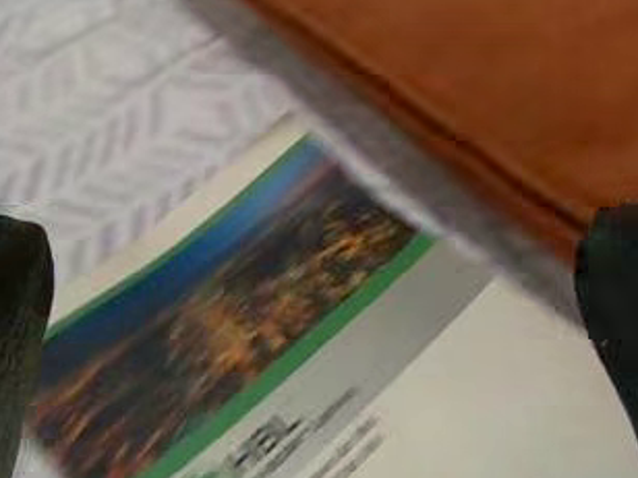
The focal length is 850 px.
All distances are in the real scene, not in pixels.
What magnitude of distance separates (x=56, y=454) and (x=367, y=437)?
125 millimetres

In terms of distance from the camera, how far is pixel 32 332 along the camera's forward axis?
0.324 ft

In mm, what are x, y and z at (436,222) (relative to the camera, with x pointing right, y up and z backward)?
(56, 8, -410)

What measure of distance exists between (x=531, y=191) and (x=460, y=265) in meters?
0.064

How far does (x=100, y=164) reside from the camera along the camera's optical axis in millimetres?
449

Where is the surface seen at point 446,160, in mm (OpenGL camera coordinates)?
(57, 36, -385)

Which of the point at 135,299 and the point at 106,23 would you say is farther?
the point at 106,23

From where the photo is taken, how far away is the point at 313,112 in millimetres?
465

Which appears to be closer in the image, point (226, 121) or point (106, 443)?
point (106, 443)

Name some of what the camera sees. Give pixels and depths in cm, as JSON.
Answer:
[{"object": "booklet", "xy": [278, 466], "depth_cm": 33.8}]

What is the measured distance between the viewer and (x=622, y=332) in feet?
0.319

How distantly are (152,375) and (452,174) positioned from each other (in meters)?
0.161

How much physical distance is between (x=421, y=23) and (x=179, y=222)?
151 millimetres

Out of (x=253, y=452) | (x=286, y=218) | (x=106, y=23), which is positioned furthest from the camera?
(x=106, y=23)

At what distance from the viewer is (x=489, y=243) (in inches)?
15.79

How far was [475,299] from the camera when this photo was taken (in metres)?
0.383

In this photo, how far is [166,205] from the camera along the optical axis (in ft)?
1.397

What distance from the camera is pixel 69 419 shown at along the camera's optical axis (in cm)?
35.0
